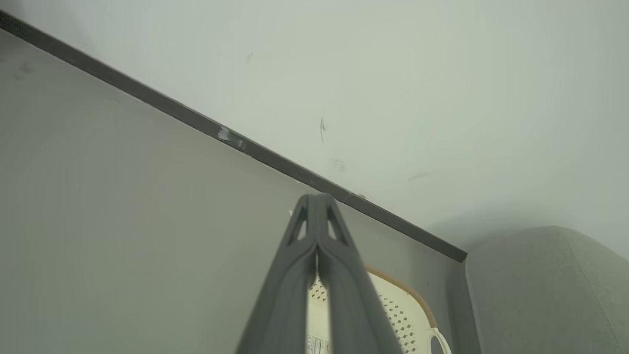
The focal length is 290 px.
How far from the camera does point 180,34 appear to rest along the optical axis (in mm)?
568

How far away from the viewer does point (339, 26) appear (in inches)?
19.51

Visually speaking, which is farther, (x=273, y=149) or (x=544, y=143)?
(x=273, y=149)

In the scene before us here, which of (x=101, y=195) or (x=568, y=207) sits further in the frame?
(x=568, y=207)

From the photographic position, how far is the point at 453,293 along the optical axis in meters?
0.714

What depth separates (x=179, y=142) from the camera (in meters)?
0.651

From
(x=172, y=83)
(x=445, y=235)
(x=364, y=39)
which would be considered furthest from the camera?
(x=445, y=235)

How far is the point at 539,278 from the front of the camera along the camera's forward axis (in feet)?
1.709

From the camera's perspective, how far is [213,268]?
0.525m

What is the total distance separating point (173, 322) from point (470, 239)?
2.440ft

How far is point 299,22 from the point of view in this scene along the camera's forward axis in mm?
506

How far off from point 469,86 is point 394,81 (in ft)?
0.449

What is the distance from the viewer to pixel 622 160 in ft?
1.784

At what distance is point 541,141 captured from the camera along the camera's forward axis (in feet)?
1.831

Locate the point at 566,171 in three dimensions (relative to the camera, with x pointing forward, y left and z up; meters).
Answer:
(0.591, -0.541, 0.012)

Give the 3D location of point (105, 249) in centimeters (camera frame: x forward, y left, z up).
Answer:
(46.1, 33.2, -11.5)

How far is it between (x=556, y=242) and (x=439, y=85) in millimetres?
379

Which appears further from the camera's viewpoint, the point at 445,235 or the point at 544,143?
the point at 445,235

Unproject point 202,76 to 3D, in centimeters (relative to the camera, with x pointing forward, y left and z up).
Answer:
(62.4, 24.6, 22.1)

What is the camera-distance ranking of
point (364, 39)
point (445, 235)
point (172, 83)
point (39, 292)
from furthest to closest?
1. point (445, 235)
2. point (172, 83)
3. point (364, 39)
4. point (39, 292)

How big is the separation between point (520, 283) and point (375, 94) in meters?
0.461

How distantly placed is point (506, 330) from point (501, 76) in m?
0.463

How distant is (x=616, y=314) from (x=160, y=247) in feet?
2.441
